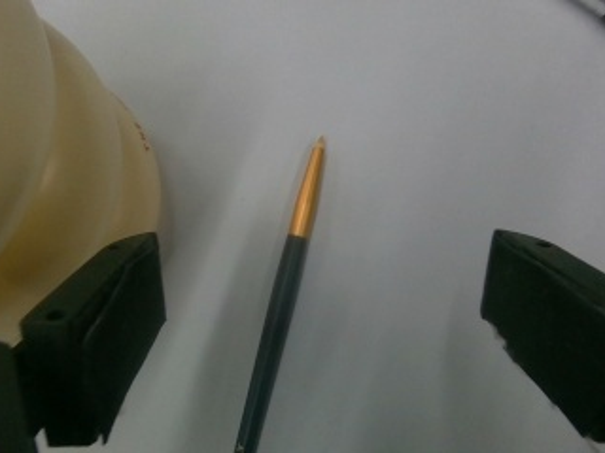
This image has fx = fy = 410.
Prompt: Quick one: depth of the point at (133,259)? In cm, please. Format: JSON
Response: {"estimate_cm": 8.1}

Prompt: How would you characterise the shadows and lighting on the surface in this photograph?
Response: The lighting is soft and diffuse, casting only faint shadows on the surface.

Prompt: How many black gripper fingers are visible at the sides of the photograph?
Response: Two gripper fingers

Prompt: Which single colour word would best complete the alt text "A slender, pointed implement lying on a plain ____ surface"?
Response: Grey

Prompt: The point at (537,195) — depth? In cm, please. Format: JSON
Response: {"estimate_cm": 15.5}

Prompt: what is distance of the point at (216,140) to the camera
In cm, please. Format: JSON
Response: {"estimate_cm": 15.7}

Prompt: Straight-line distance, the point at (454,214) to the pencil at (286,284)? In cm, please. Format: JSON
Response: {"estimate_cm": 6.7}

